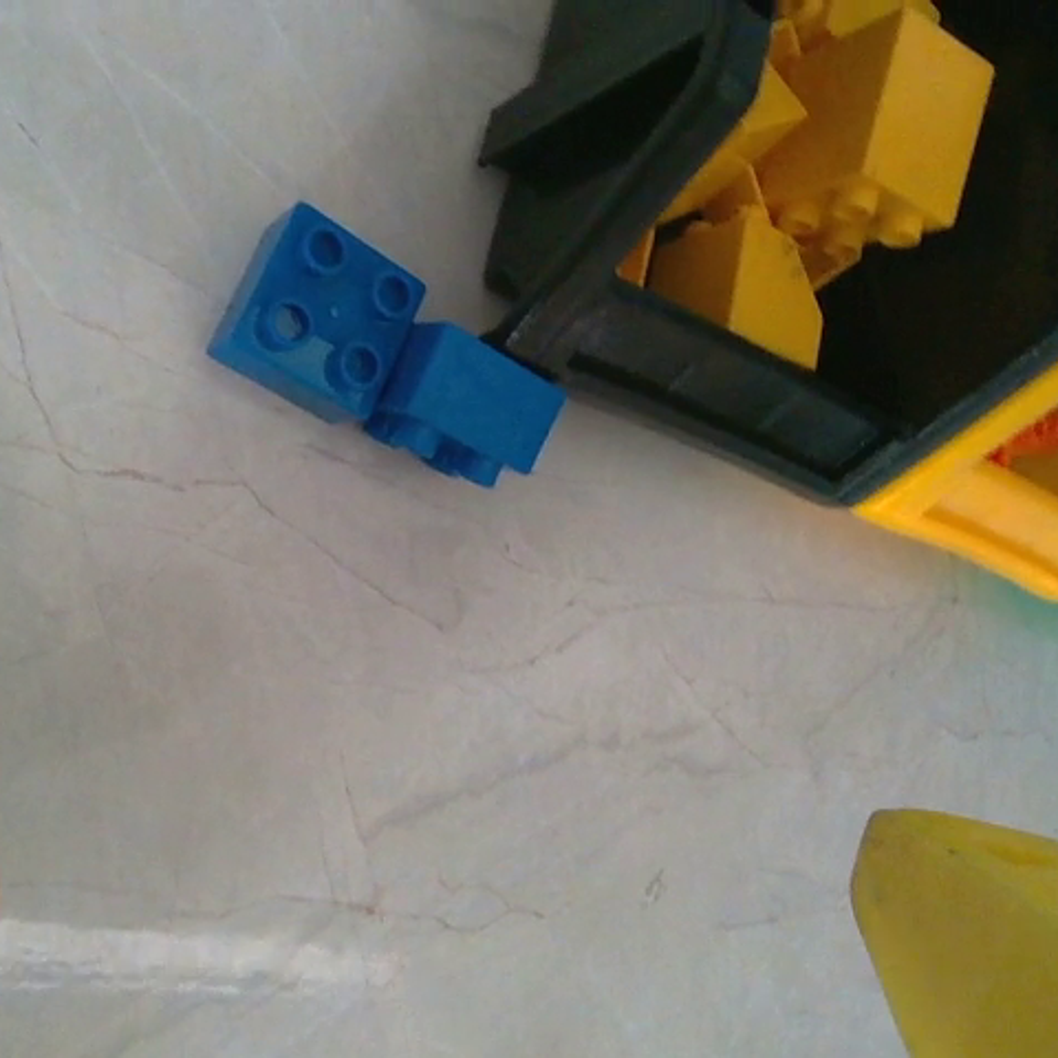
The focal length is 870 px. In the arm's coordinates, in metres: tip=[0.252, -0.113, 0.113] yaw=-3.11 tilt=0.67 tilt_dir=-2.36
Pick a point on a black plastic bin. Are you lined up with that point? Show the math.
Black plastic bin: at (942, 325)
Going straight down, the gripper lands at: (176, 698)
Gap right in the image ≈ 0.170 m
Gap up in the image ≈ 0.083 m
Image right, in the arm's axes = (cos(yaw), sin(yaw)) = (cos(-3.11), sin(-3.11)) = (-1.000, -0.032)
Image up, in the arm's axes = (-sin(yaw), cos(yaw)) = (0.032, -1.000)
Move = gap right × image right + gap up × image up = 0.170 × (-1.000, -0.032) + 0.083 × (0.032, -1.000) = (-0.167, -0.088) m
New position = tip + move = (0.252, -0.113) + (-0.167, -0.088) = (0.085, -0.201) m
Distance to move = √((-0.167)² + (-0.088)²) = 0.189 m
Lined up (within 0.02 m)? 0.189 ≥ 0.02, so no
